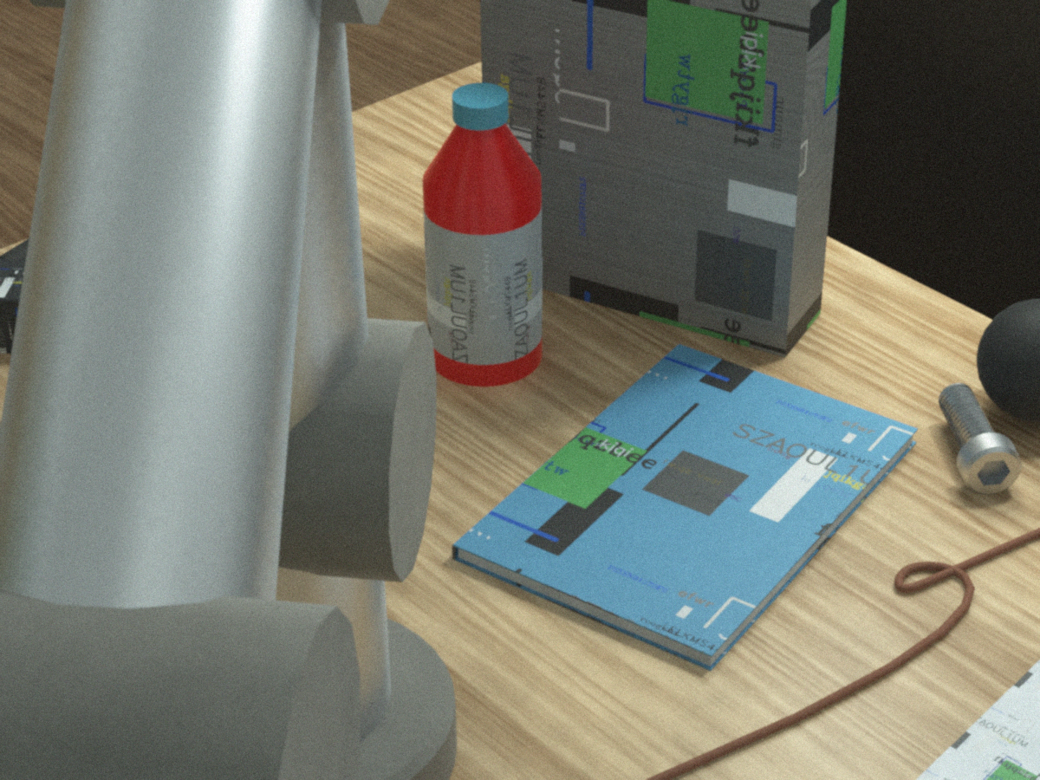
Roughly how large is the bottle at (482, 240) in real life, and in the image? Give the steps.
Actual size ≈ 17.2 cm
Edges: (481, 82), (483, 386)
Size in pixels = √((483 - 481)² + (386 - 82)²) = 304 px
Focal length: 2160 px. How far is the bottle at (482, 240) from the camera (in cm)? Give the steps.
Depth = focal length × actual size / size in pixels = 2160 × 17.2 / 304 = 122.2 cm
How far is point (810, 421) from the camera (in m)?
1.165
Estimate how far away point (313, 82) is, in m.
0.671
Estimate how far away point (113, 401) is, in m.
0.569
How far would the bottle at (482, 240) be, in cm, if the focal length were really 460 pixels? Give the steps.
Depth = focal length × actual size / size in pixels = 460 × 17.2 / 304 = 26.0 cm
